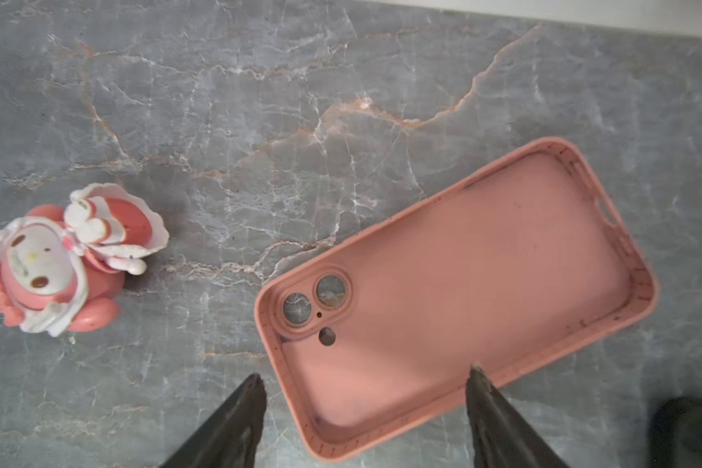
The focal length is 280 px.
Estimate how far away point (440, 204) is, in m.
0.123
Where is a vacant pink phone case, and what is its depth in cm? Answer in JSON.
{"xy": [500, 275], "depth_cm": 11.6}
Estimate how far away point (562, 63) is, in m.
0.125
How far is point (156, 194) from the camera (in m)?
0.146
